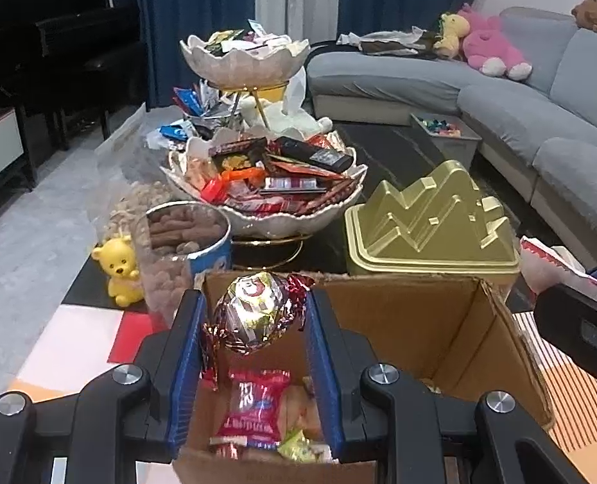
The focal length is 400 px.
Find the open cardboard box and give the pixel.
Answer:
(465, 329)

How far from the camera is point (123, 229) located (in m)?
0.46

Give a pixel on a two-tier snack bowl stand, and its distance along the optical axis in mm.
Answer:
[266,188], 488 mm

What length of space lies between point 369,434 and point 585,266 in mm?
1238

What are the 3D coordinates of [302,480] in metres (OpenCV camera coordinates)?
(0.006, 0.141, 0.202)

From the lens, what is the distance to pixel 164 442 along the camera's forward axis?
2.59 inches

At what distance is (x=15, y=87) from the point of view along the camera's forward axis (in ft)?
4.08

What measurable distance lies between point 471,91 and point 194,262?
5.640 feet

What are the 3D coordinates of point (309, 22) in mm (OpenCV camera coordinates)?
(99, -1425, 2292)

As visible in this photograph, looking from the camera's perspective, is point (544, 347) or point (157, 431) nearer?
point (157, 431)

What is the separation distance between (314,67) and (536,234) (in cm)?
130.0

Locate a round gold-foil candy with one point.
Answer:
(256, 313)

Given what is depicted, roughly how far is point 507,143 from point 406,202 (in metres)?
1.20

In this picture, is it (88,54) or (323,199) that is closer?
(323,199)

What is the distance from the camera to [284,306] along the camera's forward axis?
11.6cm

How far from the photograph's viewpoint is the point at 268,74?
0.50m

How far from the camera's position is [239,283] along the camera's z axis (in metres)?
0.12

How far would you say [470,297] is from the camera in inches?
12.46

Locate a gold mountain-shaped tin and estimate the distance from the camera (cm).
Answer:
(429, 227), 39.2 cm

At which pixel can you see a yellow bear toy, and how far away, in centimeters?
[118, 272], 43.2 centimeters

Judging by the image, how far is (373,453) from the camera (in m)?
0.07

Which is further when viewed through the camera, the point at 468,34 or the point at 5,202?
the point at 468,34
